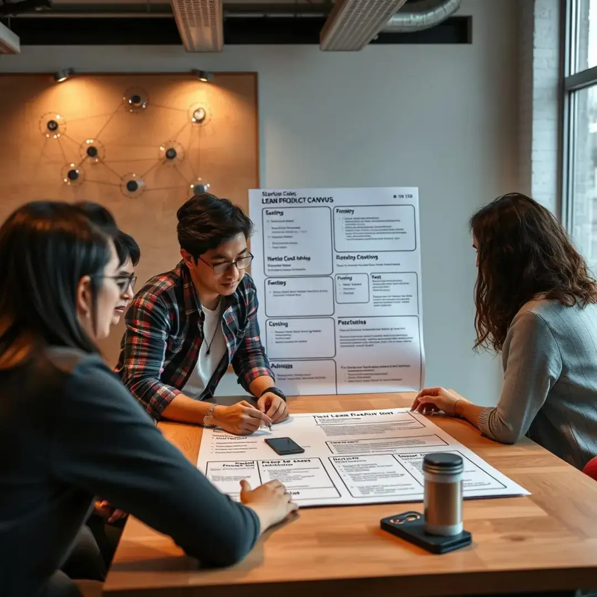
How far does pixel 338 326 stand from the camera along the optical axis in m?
2.65

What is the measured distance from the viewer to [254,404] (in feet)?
7.86

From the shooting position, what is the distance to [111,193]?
14.0 feet

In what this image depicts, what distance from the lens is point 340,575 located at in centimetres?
114

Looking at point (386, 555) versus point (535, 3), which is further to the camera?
point (535, 3)

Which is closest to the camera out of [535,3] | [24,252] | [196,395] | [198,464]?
[24,252]

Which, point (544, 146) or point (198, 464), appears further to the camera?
point (544, 146)

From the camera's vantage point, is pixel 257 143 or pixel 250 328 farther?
pixel 257 143

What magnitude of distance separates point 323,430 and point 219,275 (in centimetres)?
60

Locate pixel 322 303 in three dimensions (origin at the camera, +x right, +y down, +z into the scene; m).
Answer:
(0.09, 0.02, 2.66)

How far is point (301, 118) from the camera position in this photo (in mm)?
4340

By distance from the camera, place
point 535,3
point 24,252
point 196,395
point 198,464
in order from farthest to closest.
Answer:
1. point 535,3
2. point 196,395
3. point 198,464
4. point 24,252

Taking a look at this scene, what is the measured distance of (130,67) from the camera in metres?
4.22

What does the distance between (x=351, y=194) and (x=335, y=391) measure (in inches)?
29.1

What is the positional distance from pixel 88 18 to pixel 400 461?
3.58 m

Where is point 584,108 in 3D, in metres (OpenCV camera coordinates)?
(1.65, -1.10, 4.12)

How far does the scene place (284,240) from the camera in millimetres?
2664

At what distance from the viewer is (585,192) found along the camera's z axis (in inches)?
161

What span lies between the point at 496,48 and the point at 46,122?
2.77 metres

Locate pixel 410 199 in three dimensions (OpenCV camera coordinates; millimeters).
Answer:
(430, -377, 2719)

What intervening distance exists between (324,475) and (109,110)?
324 cm

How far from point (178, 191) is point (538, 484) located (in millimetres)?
3155

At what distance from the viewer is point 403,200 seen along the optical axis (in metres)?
2.71
